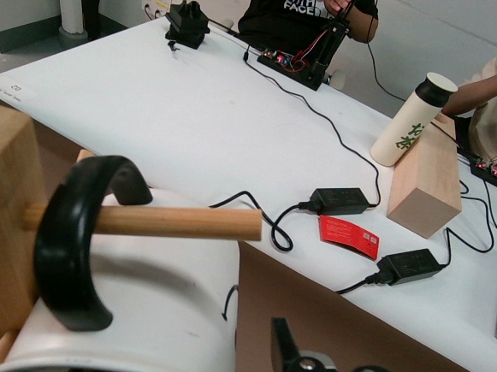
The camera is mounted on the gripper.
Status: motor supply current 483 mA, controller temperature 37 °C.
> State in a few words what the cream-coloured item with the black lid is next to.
A wooden block
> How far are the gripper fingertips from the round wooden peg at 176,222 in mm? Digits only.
87
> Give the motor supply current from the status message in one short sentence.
The motor supply current is 483 mA.
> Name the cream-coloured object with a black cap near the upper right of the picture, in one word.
Bottle
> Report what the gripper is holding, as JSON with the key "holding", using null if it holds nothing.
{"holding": null}
